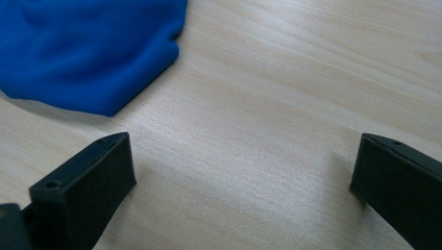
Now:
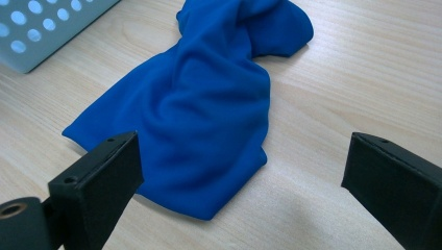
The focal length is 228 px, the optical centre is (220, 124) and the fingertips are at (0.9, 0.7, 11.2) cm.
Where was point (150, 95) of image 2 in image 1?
out of view
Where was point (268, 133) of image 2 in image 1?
[184, 30]
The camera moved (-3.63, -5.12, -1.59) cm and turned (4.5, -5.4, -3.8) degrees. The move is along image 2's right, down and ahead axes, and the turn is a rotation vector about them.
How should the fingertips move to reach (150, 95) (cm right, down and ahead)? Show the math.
Match in image 1: out of view, so can't triangulate
Depth ≈ 14.7 cm
Right of the camera = (x - centre x) × depth / focal length = (150 - 220) × 14.7 / 228 = -4.5 cm
Down from the camera = (y - centre y) × depth / focal length = (95 - 124) × 14.7 / 228 = -1.9 cm
Offset = (right, down, depth) - fingertips = (-4.5, -1.9, 14.7) - (0.9, 0.7, 11.2) = (-5.4, -2.6, 3.5) cm
If I closed now, would that point be between the fingertips? no
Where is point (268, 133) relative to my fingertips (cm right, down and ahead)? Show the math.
Match in image 1: (184, 30)
Lens distortion: small
Corrected for the turn = (184, 30) rotated by (-4.5, 5.4, 3.8) degrees = (212, 50)
Disparity in y = 50 - 133 = -83 px
Pixels from centre = 50 - 124 = -74 px
Depth = (focal length × move down - pixels from centre × move ahead) / disparity = (228 × (-5.12) - (-74) × (-1.59)) / (-83) = (-1167.36 - 117.66) / (-83) = -1285.02 / (-83) = 15.5 cm
Right of the camera = (x - centre x) × depth / focal length = (268 - 220) × 15.5 / 228 = 3.3 cm
Down from the camera = (y - centre y) × depth / focal length = (133 - 124) × 15.5 / 228 = 0.6 cm
Offset = (right, down, depth) - fingertips = (3.3, 0.6, 15.5) - (0.9, 0.7, 11.2) = (2.4, -0.1, 4.3) cm
If I closed now, would that point be between the fingertips? no
